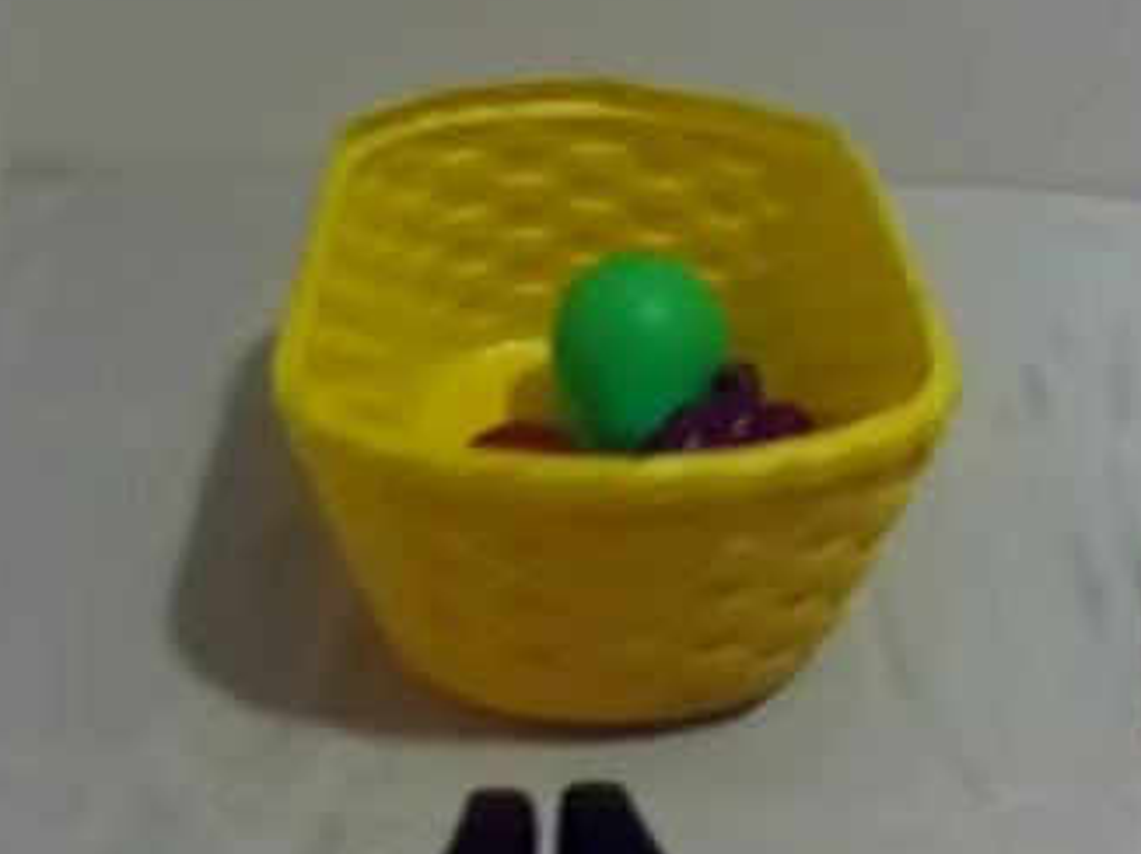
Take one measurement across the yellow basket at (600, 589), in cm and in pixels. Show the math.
Real size ≈ 17.3 cm
Edge pixels: (286, 323), (911, 479)
Apparent size = √((911 - 286)² + (479 - 323)²) = 644 px
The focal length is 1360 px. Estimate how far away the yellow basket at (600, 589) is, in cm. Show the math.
Depth = focal length · real size / apparent size = 1360 · 17.3 / 644 = 36.5 cm
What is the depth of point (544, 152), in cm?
49.5
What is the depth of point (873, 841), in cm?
36.6
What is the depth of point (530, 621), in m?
0.353
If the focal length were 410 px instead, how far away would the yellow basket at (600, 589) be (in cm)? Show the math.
Depth = focal length · real size / apparent size = 410 · 17.3 / 644 = 11.0 cm
